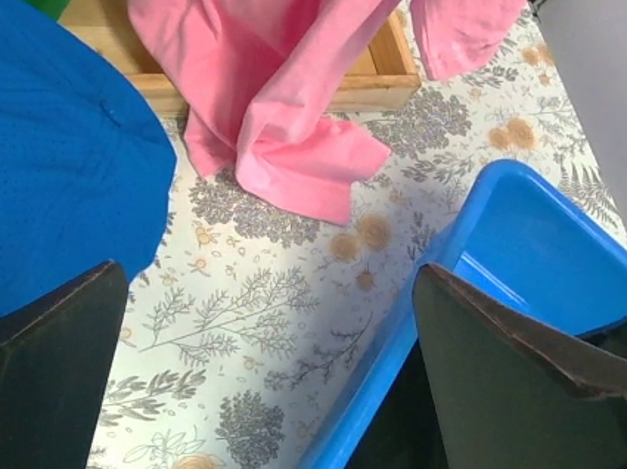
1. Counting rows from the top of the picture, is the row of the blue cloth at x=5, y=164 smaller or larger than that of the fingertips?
smaller
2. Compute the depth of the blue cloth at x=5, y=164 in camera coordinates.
about 23.7 centimetres
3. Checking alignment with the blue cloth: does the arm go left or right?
left
